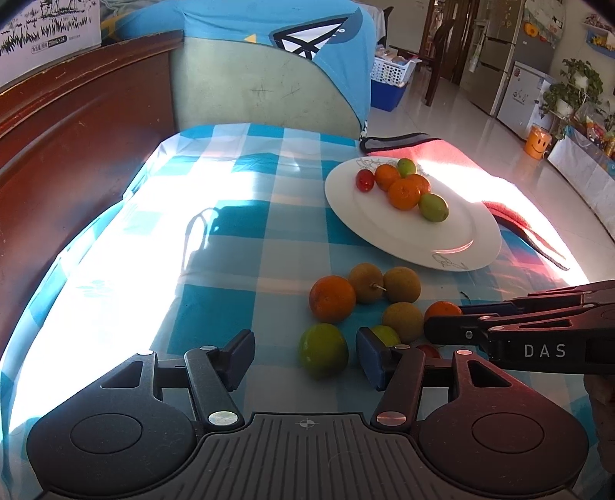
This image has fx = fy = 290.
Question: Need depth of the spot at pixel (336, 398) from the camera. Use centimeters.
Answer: 16.4 cm

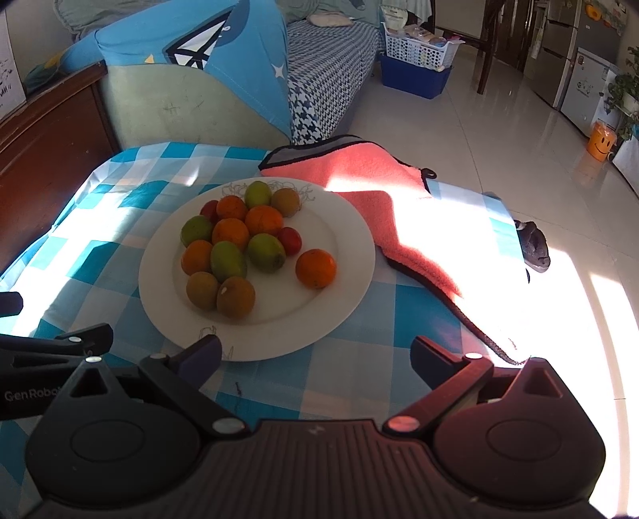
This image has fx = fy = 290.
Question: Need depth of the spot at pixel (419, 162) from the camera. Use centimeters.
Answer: 97.5 cm

